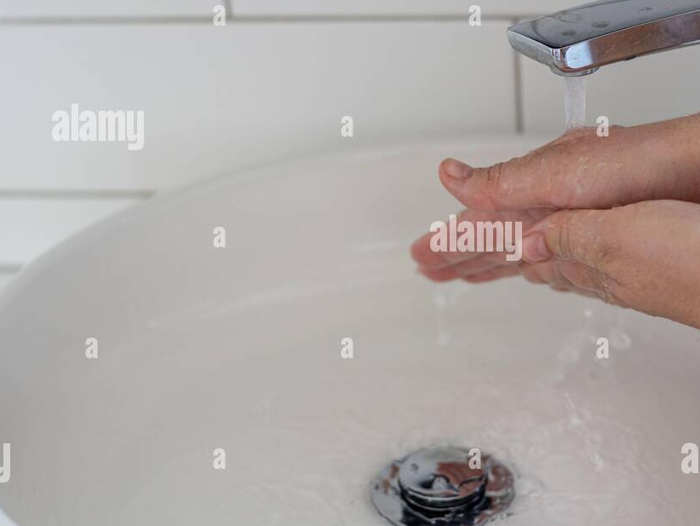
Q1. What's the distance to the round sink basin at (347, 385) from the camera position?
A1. Estimated at 79.5 centimeters.

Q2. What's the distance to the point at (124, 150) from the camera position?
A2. Estimated at 90.0 centimeters.

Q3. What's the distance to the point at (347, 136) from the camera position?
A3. Estimated at 88.4 centimeters.

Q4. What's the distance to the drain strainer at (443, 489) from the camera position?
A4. Estimated at 71.5 centimeters.

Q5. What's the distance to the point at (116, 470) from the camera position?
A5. Estimated at 73.5 centimeters.

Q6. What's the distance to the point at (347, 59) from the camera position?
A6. Estimated at 86.5 centimeters.

